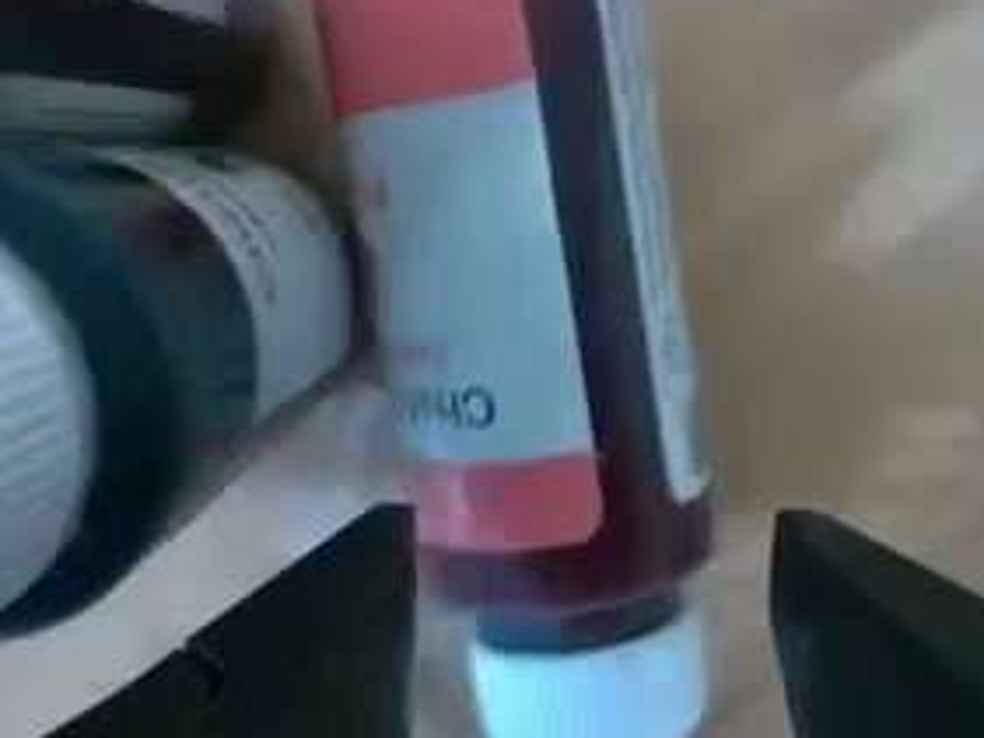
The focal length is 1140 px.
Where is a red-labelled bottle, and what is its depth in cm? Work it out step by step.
Pixel: (523, 288)
Opposite edges: (396, 412), (692, 359)
Size in pixels = sqrt((692 - 396)**2 + (412 - 359)**2) = 301 px
Physical size ~ 3.1 cm
Depth = focal length * physical size / size in pixels = 1140 * 3.1 / 301 = 11.7 cm
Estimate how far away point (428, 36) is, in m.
0.105
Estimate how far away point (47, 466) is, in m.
0.072
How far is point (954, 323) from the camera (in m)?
0.145
